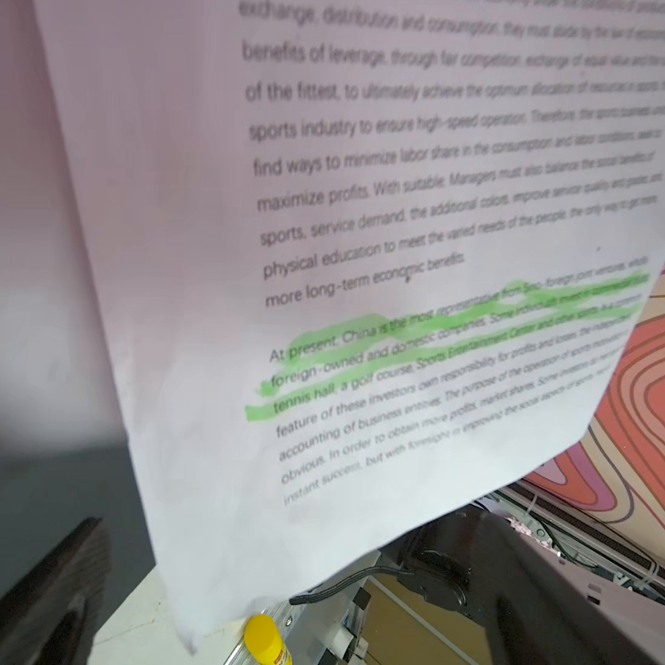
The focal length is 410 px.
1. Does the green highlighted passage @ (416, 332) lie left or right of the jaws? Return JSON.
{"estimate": "right"}
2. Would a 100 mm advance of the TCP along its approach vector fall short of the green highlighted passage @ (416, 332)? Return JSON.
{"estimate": false}
